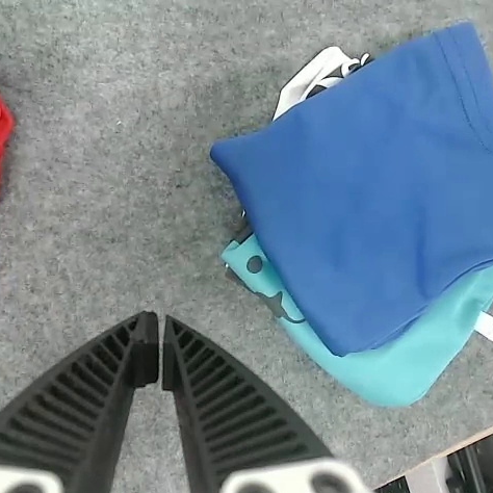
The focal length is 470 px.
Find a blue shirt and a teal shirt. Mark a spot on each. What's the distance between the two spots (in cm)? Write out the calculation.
Blue shirt: at (377, 199), depth ≈ 26.5 cm
Teal shirt: at (397, 365), depth ≈ 26.5 cm
Offset across the image ≈ 9.4 cm
Depth offset = 26.5 - 26.5 = 0.0 cm
Straight-line distance = √(offset across the image² + depth offset²) = √(9.4² + 0.0²) = 9.4 cm
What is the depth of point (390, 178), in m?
0.268
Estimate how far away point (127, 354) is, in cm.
11.4
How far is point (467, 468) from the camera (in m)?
0.990
